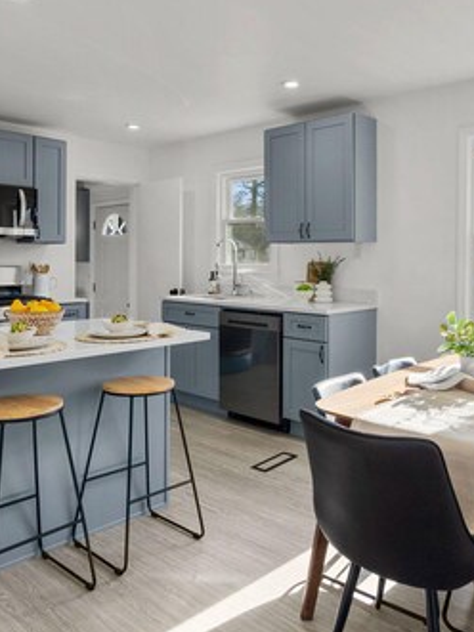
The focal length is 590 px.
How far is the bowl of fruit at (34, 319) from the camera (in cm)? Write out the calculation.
Endpoints: (6, 313), (63, 313)
Physical size ≈ 25.3 cm
Size in the image = 63 - 6 = 57 px
Depth = focal length · physical size / size in the image = 590 · 25.3 / 57 = 261.9 cm
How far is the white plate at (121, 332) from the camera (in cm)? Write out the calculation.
Endpoints: (87, 332), (148, 331)
Physical size ≈ 28.9 cm
Size in the image = √((148 - 87)² + (332 - 331)²) = 61 px
Depth = focal length · physical size / size in the image = 590 · 28.9 / 61 = 279.5 cm
